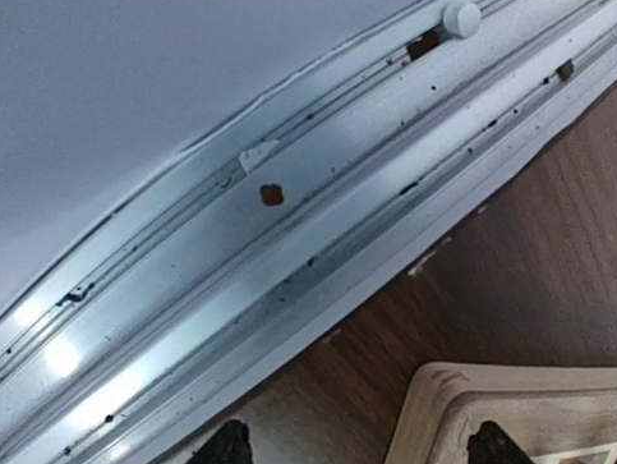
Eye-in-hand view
distance from the spot at pixel 464,449 to the metal rail at 321,211?
[A] 0.08 meters [B] 0.04 meters
-> A
Please compute the straight-line distance between the spot at pixel 300,122 and the spot at pixel 371,340.
[A] 0.15 meters [B] 0.08 meters
-> B
The metal rail at 321,211 is how far from the camera?
[A] 0.13 meters [B] 0.08 meters [C] 0.21 meters
-> A
Say the depth of the spot at pixel 405,432.
[A] 0.12 meters [B] 0.08 meters [C] 0.19 meters [D] 0.05 meters
-> A
which is deeper the spot at pixel 300,122 or the spot at pixel 371,340
[A] the spot at pixel 371,340 [B] the spot at pixel 300,122
-> B
